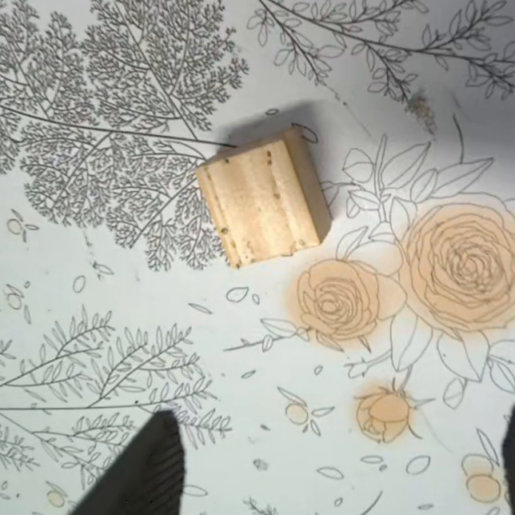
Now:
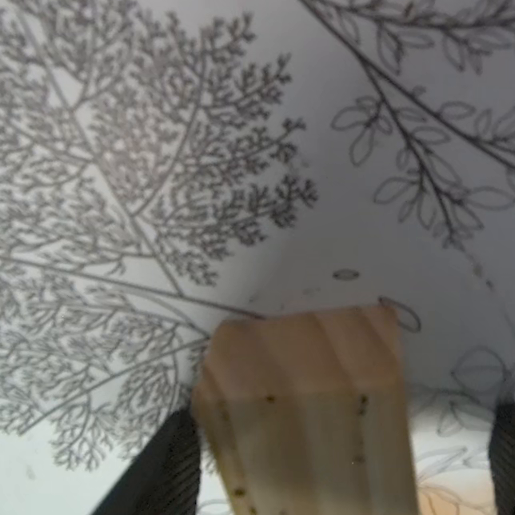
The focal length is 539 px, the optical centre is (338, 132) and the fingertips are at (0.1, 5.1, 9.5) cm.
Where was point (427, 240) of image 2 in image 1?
[306, 82]
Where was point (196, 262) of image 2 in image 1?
[200, 117]
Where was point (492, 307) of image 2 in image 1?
[351, 119]
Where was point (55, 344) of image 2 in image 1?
[142, 181]
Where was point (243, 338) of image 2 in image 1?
[226, 156]
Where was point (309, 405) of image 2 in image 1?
[244, 161]
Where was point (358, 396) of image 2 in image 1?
[266, 152]
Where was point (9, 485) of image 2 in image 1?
[127, 288]
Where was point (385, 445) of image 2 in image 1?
[287, 184]
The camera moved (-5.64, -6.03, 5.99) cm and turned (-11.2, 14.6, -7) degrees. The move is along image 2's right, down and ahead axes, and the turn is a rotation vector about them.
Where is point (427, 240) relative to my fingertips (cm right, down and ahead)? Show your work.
Match in image 1: (306, 82)
Lens distortion: small
Corrected for the turn = (306, 82) rotated by (11.2, -14.6, 7) degrees = (172, -46)
Shift in y = -46 - 240 = -286 px
Pixels from centre = -46 - 132 = -178 px
Depth = (focal length * move down - pixels from centre * move ahead) / shift = (539 * (-6.03) - (-178) * 5.99) / (-286) = (-3250.17 - (-1066.22)) / (-286) = -2183.95 / (-286) = 7.6 cm
Right of the camera = (x - centre x) * depth / focal length = (427 - 338) * 7.6 / 539 = 1.3 cm
Down from the camera = (y - centre y) * depth / focal length = (240 - 132) * 7.6 / 539 = 1.5 cm
Offset = (right, down, depth) - fingertips = (1.3, 1.5, 7.6) - (0.1, 5.1, 9.5) = (1.2, -3.6, -1.9) cm
Would the fingertips close on that exact spot? no
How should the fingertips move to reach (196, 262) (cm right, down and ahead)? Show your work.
Match in image 1: (200, 117)
Lens distortion: small
Corrected for the turn = (200, 117) rotated by (11.2, -14.6, 7) degrees = (43, -27)
Shift in y = -27 - 262 = -289 px
Pixels from centre = -27 - 132 = -159 px
Depth = (focal length * move down - pixels from centre * move ahead) / shift = (539 * (-6.03) - (-159) * 5.99) / (-289) = (-3250.17 - (-952.41)) / (-289) = -2297.76 / (-289) = 8.0 cm
Right of the camera = (x - centre x) * depth / focal length = (196 - 338) * 8.0 / 539 = -2.1 cm
Down from the camera = (y - centre y) * depth / focal length = (262 - 132) * 8.0 / 539 = 1.9 cm
Offset = (right, down, depth) - fingertips = (-2.1, 1.9, 8.0) - (0.1, 5.1, 9.5) = (-2.2, -3.2, -1.5) cm
Would the fingertips close on that exact spot? no
